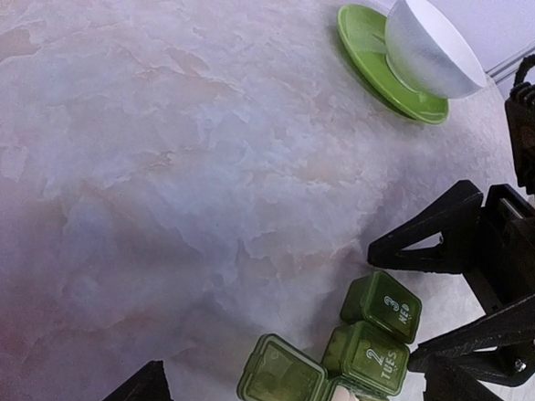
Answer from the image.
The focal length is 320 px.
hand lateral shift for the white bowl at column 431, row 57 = right 11.4 cm
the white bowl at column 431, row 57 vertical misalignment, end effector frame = up 10.8 cm
